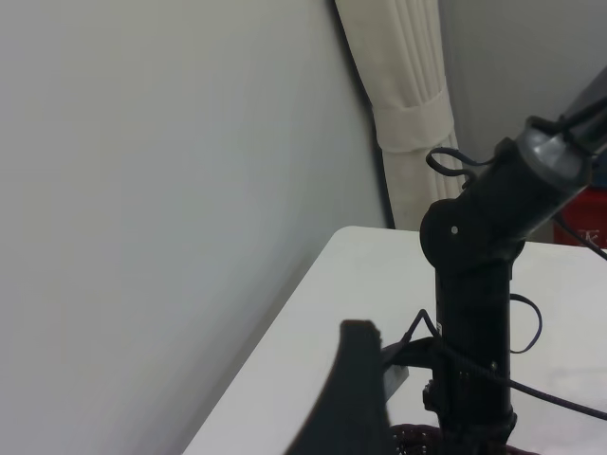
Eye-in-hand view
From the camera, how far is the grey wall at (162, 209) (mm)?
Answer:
687 millimeters
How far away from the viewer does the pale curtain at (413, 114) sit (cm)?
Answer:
99.2 centimeters
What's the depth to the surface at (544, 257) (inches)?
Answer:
29.8 inches
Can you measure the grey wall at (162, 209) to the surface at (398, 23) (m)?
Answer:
0.477 meters
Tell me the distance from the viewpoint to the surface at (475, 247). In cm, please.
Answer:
37.6 centimeters
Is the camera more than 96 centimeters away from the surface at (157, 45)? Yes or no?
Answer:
no
